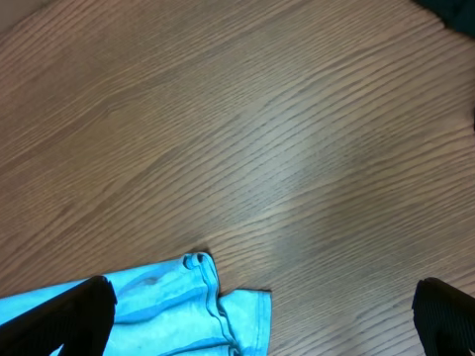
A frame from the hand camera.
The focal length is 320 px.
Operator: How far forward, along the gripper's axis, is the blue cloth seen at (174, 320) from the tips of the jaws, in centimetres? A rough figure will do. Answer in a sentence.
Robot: Looking down the gripper's axis, the fingertips are behind the blue cloth seen at (174, 320) by 22 centimetres.
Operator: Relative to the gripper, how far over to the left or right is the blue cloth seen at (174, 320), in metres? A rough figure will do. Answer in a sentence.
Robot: Measured left/right from the fingertips, the blue cloth seen at (174, 320) sits 0.11 metres to the left.
